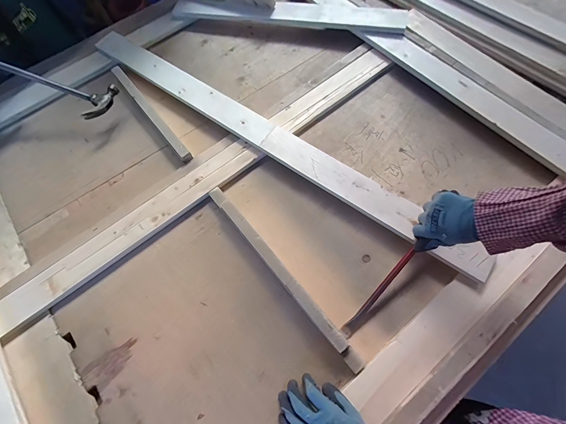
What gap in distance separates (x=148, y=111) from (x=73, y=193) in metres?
0.264

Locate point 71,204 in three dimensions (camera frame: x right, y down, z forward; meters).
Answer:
(-0.488, -0.016, 0.639)

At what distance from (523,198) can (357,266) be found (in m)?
0.284

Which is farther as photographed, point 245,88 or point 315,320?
point 245,88

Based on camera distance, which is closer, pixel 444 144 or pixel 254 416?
pixel 254 416

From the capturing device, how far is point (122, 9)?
5.122 feet

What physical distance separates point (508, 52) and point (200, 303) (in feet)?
3.261

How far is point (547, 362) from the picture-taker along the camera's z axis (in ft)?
3.592

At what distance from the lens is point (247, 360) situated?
499 millimetres

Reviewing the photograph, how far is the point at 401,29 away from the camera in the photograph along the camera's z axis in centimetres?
73.6

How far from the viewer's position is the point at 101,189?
64.7 cm

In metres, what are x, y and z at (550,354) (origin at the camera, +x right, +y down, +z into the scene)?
(1.047, 0.556, 1.085)

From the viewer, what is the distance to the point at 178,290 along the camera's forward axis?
0.553 m

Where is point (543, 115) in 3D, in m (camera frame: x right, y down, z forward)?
(0.622, -0.232, 0.664)

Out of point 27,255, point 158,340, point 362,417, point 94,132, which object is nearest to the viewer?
point 362,417

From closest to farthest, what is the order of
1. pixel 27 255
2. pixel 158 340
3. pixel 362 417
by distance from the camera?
pixel 362 417
pixel 158 340
pixel 27 255

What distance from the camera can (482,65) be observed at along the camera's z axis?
725 mm

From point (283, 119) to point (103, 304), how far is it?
1.849 ft

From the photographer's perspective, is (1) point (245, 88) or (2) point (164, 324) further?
(1) point (245, 88)

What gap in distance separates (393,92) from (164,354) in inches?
30.64

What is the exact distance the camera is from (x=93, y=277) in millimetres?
567

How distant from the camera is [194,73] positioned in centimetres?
75.6

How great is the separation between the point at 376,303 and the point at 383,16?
0.728 m
